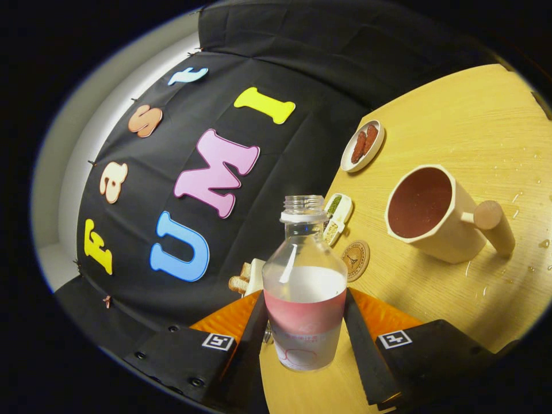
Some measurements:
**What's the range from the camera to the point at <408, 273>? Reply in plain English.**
The point at <408, 273> sits about 21 cm away.

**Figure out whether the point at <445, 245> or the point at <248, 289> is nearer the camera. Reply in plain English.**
That's the point at <445, 245>.

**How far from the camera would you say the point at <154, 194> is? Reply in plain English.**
Close to 73 cm.

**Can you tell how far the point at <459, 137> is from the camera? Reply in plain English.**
I'd estimate 19 cm.

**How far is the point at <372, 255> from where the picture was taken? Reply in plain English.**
Maybe 30 cm.

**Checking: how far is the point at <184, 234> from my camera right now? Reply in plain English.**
I'd say 73 cm.

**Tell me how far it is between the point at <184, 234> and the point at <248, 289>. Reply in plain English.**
I get 47 cm.

